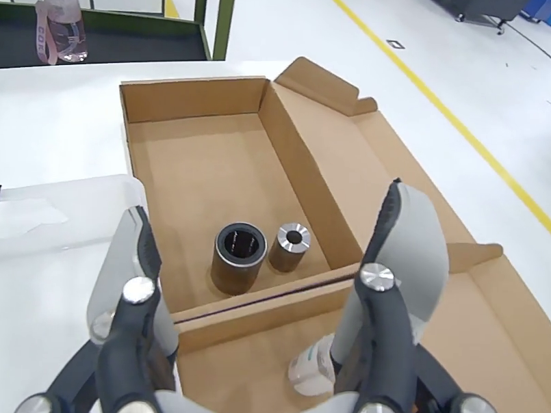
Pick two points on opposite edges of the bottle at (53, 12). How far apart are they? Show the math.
True size: about 9.2 cm
Opposite edges: (37, 14), (80, 9)
Size in the image = sqrt((80 - 37)^2 + (14 - 9)^2) = 43 px
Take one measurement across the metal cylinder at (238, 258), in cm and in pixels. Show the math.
True size: about 4.6 cm
Opposite edges: (214, 250), (260, 266)
Size in the image = sqrt((260 - 214)^2 + (266 - 250)^2) = 49 px
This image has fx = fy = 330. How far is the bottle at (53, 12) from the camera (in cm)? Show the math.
Depth = focal length * true size / size in the image = 330 * 9.2 / 43 = 70.6 cm
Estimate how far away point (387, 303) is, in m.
0.081
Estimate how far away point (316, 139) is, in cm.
45.6
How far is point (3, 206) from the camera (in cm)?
28.1
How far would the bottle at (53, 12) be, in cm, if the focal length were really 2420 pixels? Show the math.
Depth = focal length * true size / size in the image = 2420 * 9.2 / 43 = 517.8 cm
